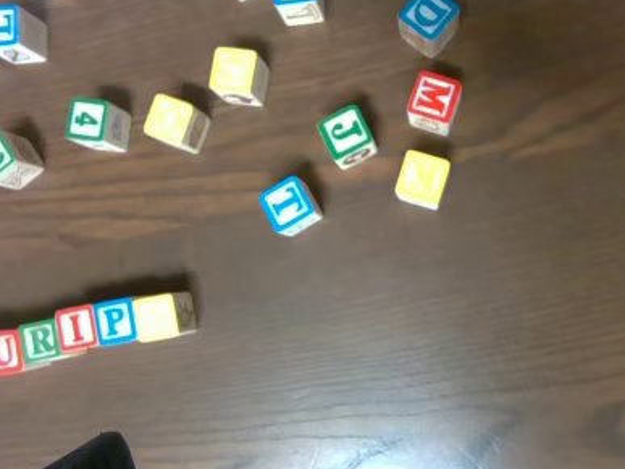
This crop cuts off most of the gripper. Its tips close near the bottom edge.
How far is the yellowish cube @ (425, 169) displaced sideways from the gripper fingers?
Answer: 2.7 centimetres right
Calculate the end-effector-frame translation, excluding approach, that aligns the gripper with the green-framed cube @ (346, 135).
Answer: 2.6 centimetres left / 0.8 centimetres up
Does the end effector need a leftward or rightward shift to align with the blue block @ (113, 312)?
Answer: left
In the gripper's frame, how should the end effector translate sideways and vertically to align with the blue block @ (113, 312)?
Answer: 19.1 centimetres left / 10.8 centimetres down
